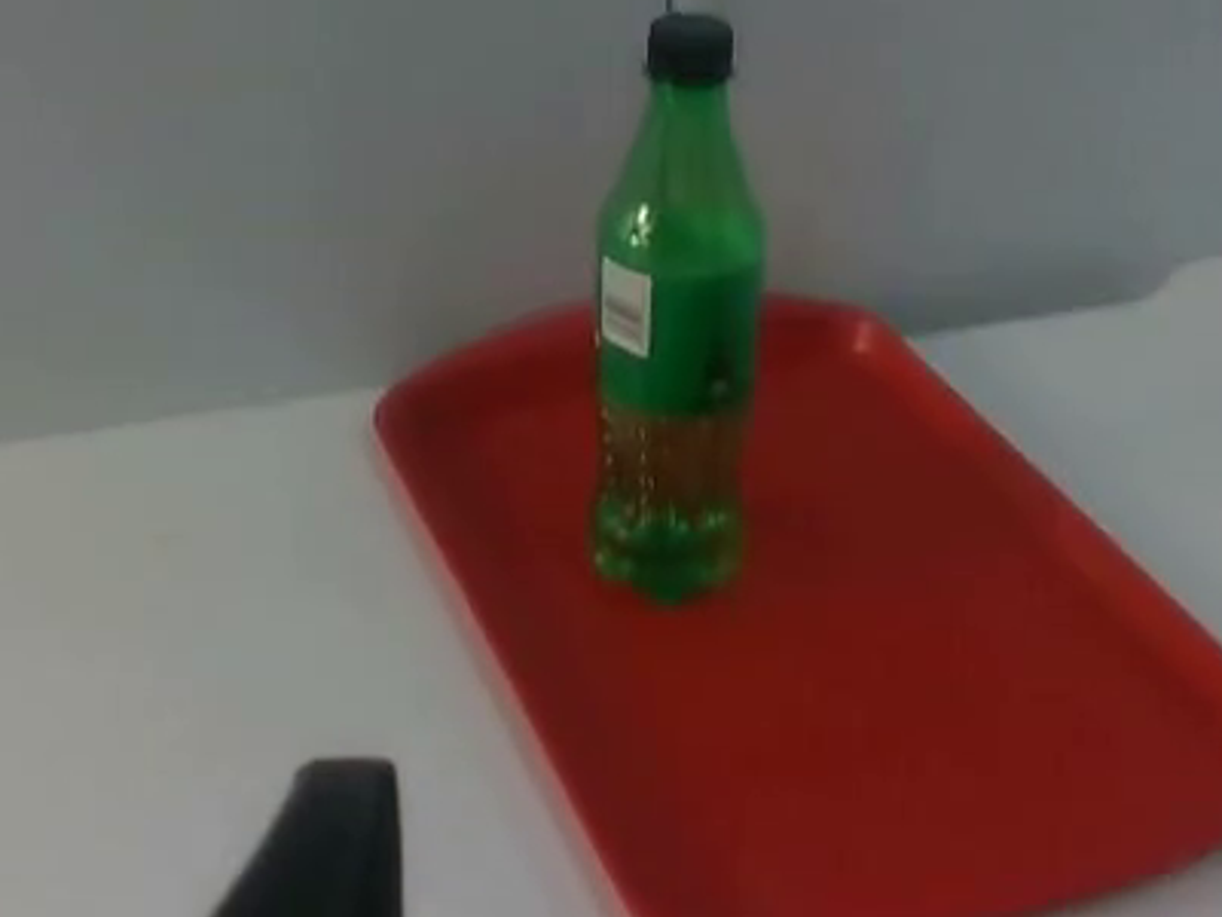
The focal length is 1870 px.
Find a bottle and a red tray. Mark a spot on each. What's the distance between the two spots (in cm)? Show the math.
Bottle: at (676, 304), depth ≈ 65.6 cm
Red tray: at (942, 719), depth ≈ 67.7 cm
Gap across the image ≈ 17.8 cm
Depth gap = 67.7 - 65.6 = 2.1 cm
Distance = √(gap across the image² + depth gap²) = √(17.8² + 2.1²) = 17.9 cm
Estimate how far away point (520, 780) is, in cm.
65.6
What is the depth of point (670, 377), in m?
0.68
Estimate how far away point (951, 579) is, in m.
0.74
